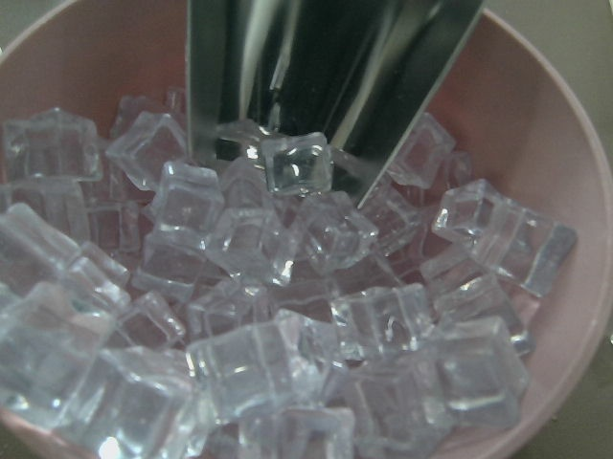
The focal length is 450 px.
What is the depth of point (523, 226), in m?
0.16
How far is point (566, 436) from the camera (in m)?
0.20
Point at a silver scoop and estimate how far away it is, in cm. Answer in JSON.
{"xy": [350, 71], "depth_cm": 17.4}
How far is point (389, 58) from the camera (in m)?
0.17
